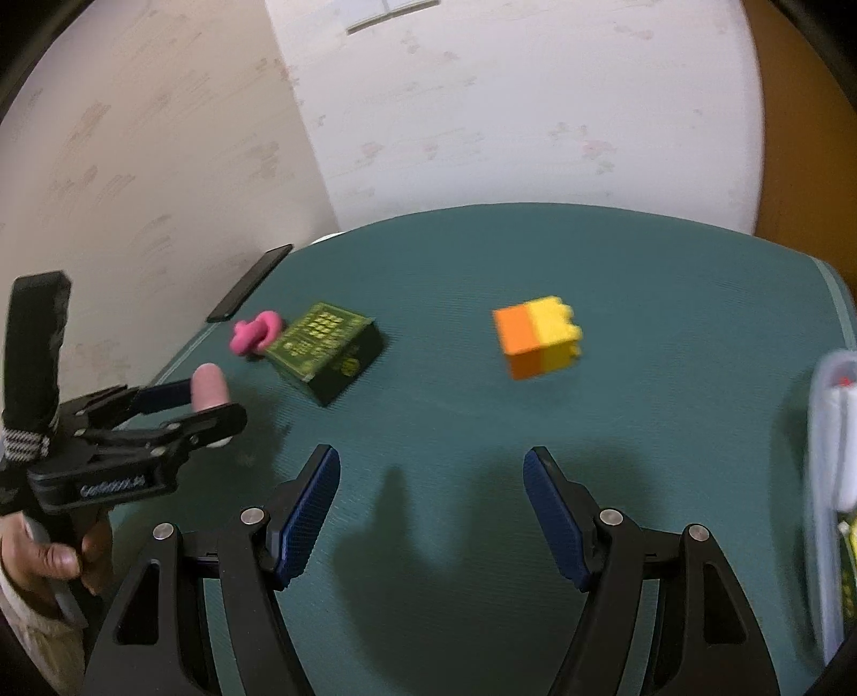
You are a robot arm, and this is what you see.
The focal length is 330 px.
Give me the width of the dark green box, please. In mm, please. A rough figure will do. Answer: 64 mm
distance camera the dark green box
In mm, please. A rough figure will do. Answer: 212 mm
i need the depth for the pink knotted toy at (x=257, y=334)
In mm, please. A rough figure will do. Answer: 269 mm
